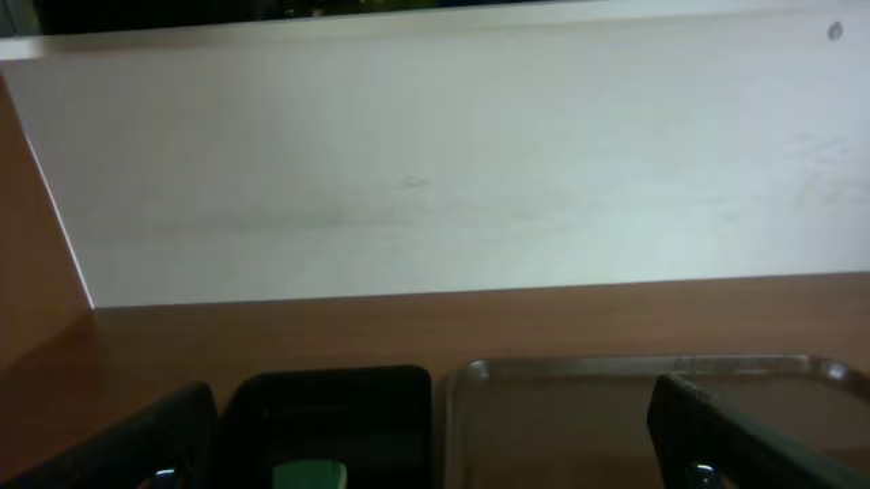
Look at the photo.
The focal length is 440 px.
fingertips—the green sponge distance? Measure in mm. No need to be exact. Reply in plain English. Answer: That's about 297 millimetres.
